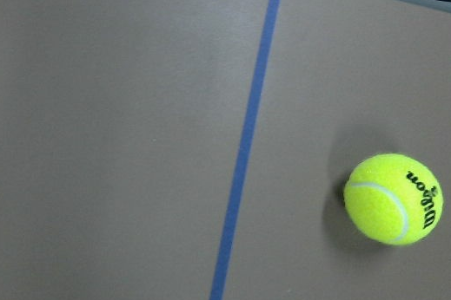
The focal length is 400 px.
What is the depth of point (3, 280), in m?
0.301
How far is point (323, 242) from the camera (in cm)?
33.5
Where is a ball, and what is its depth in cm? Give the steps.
Location: (394, 195)
Edges: (373, 239), (413, 159)
Span in pixels = sqrt((413 - 373)^2 + (239 - 159)^2) = 89 px
Real span ≈ 6.8 cm
Distance from the camera = focal length * real span / span in pixels = 400 * 6.8 / 89 = 30.6 cm
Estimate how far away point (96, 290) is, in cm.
30.8
